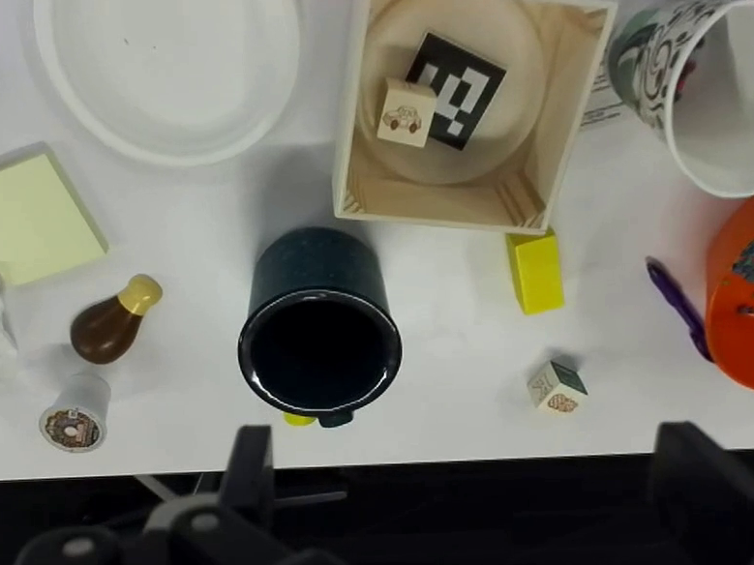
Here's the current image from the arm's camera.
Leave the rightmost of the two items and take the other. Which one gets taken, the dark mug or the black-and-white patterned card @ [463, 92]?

the dark mug

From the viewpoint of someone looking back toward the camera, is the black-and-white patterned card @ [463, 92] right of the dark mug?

no

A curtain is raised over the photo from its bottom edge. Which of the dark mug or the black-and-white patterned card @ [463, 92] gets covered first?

the dark mug

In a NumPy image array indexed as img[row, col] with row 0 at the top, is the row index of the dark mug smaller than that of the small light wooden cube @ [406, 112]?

no

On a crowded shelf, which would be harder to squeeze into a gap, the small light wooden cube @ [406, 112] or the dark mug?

the dark mug

